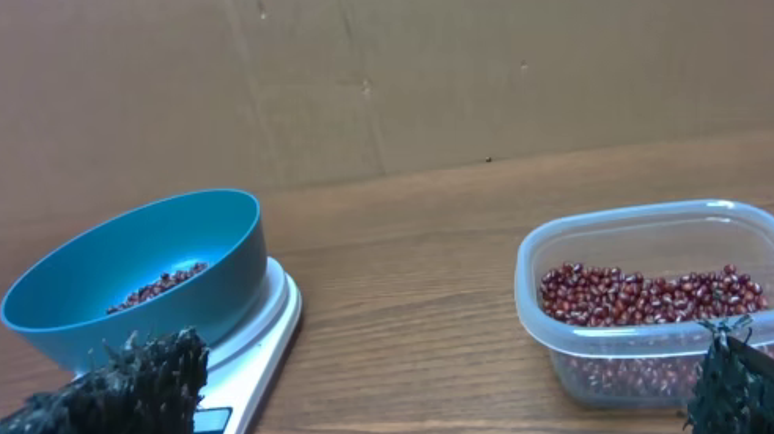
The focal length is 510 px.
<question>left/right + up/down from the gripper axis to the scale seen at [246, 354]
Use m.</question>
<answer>left: 0.150 metres, then down: 0.194 metres</answer>
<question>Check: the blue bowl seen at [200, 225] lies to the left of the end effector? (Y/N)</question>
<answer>Y</answer>
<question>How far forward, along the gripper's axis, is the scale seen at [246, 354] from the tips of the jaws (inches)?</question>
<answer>7.9 inches</answer>
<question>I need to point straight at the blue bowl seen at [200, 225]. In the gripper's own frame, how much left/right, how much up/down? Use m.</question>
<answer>left: 0.223 metres, then down: 0.152 metres</answer>
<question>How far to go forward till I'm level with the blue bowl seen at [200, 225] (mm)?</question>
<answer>307 millimetres</answer>
